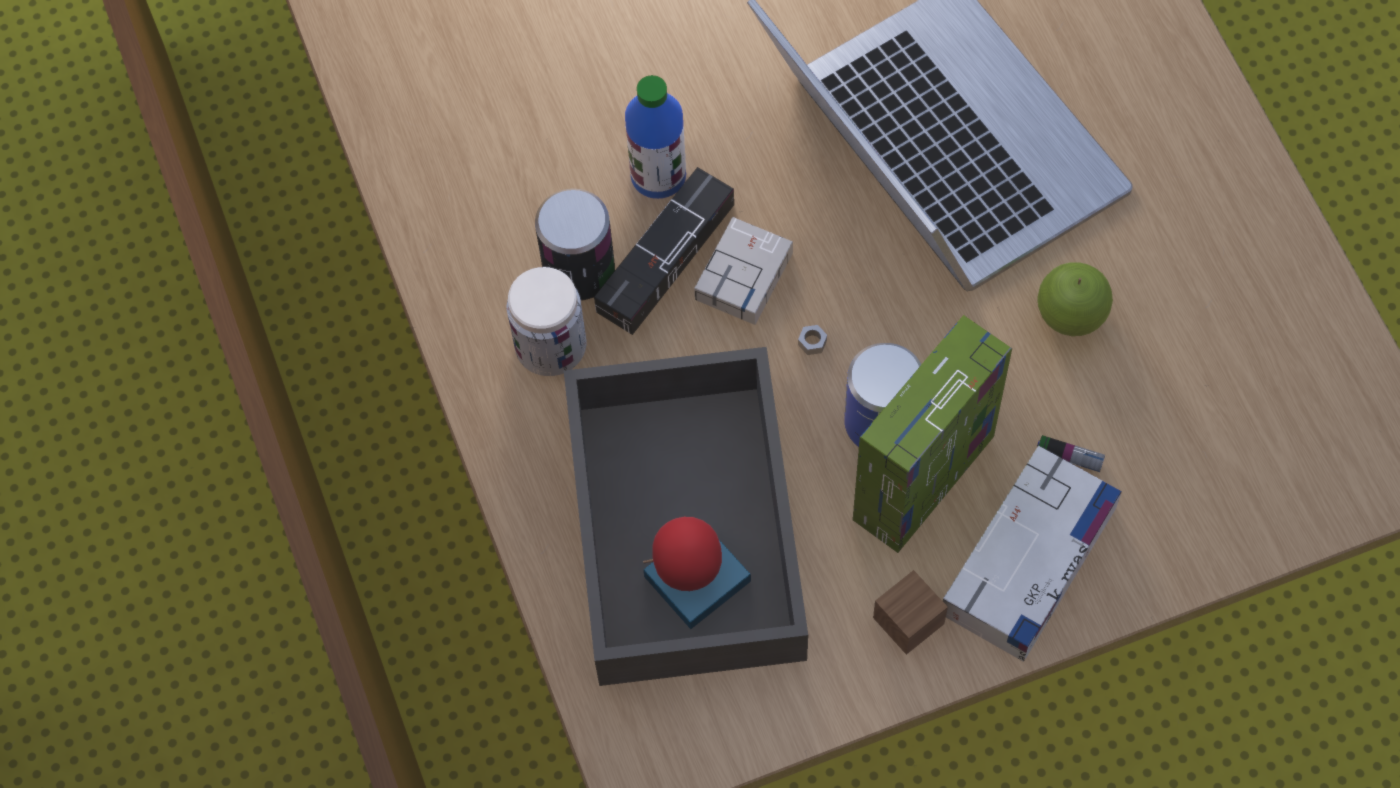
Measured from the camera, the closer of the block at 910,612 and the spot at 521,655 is the block at 910,612.
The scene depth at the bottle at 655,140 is 2.49 m.
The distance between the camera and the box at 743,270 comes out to 2.53 m.
